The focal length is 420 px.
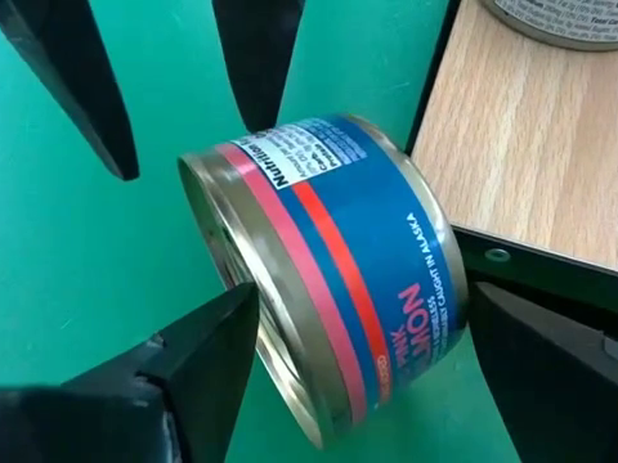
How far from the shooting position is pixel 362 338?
0.087 meters

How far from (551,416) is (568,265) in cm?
6.3

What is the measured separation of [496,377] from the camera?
0.323ft

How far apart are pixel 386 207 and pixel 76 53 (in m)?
0.079

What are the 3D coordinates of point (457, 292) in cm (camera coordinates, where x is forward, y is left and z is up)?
(9.7, -3.5, -1.4)

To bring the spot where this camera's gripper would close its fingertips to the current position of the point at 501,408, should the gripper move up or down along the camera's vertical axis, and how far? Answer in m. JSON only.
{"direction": "down", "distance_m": 0.023}

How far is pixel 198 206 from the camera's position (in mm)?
125

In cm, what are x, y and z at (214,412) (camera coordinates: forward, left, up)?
(7.7, 1.7, -3.3)

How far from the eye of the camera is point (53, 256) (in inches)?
7.17

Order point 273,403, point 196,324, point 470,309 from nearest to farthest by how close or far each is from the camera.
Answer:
point 196,324
point 470,309
point 273,403

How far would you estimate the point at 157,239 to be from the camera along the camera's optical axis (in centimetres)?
18.4

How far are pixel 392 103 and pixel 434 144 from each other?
8.2 cm

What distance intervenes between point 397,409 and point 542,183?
0.092 meters

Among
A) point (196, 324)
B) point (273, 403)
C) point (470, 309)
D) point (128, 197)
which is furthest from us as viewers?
point (128, 197)

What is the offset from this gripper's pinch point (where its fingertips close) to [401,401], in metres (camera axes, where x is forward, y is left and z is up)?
(0.042, -0.018, -0.043)

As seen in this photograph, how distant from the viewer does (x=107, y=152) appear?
0.113 meters

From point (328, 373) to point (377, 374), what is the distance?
1.2 cm

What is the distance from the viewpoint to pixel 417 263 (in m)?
0.091

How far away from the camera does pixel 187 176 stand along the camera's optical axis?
11.4 cm

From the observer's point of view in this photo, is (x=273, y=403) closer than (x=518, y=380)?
No

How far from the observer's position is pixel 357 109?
0.211 meters

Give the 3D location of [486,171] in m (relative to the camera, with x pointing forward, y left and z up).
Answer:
(0.136, -0.058, 0.020)

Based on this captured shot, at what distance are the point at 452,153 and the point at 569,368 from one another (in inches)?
3.36

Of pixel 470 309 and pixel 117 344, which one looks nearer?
pixel 470 309

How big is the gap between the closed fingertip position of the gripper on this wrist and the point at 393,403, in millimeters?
62

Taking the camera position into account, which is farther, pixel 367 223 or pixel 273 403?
pixel 273 403

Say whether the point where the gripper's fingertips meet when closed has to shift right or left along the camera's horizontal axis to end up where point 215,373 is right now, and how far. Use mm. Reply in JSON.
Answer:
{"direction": "left", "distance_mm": 32}
